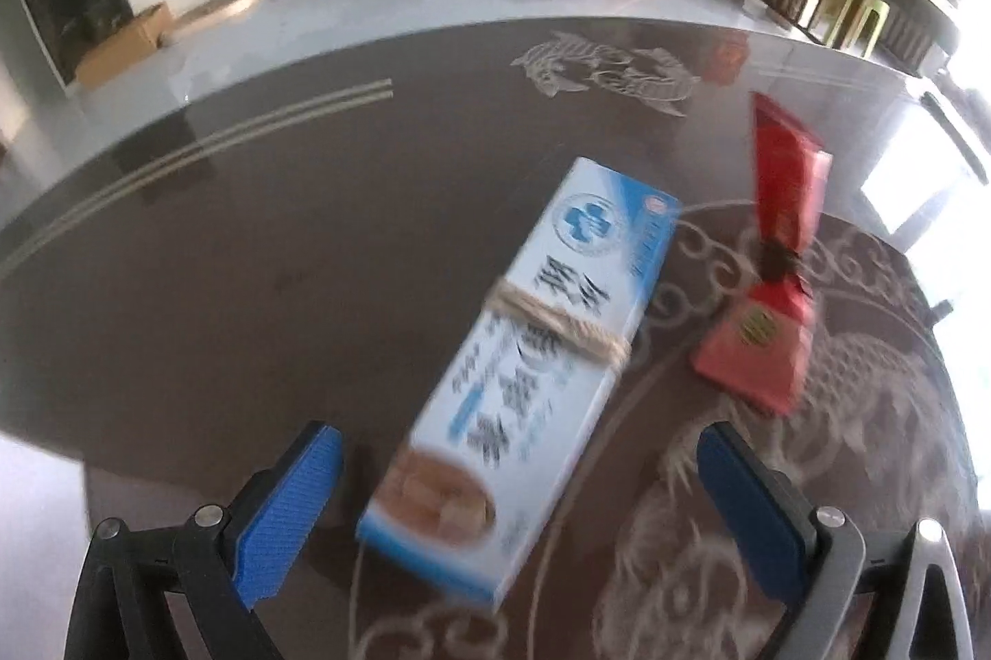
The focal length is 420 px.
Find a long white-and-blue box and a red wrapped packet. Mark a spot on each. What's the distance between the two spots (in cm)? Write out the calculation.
Long white-and-blue box: at (522, 371), depth ≈ 11.4 cm
Red wrapped packet: at (779, 269), depth ≈ 13.1 cm
Gap in the image plane ≈ 9.8 cm
Depth gap = 13.1 - 11.4 = 1.7 cm
Distance = √(gap in the image plane² + depth gap²) = √(9.8² + 1.7²) = 9.9 cm
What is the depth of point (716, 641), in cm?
9.6
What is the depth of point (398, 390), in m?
0.134
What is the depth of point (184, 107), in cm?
21.1
